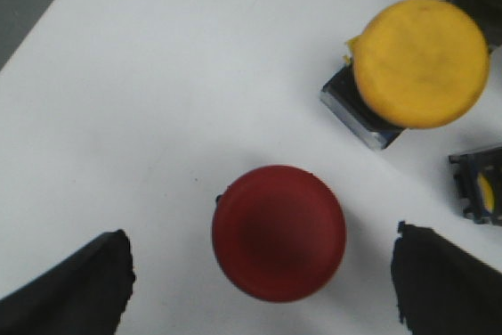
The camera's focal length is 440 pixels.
The estimated width of the yellow button at (422, 59) is 0.037 m.
The physical width of the red button at (279, 225) comes out to 0.038 m.
The camera is separated from the yellow button at (422, 59) by 0.125 m.
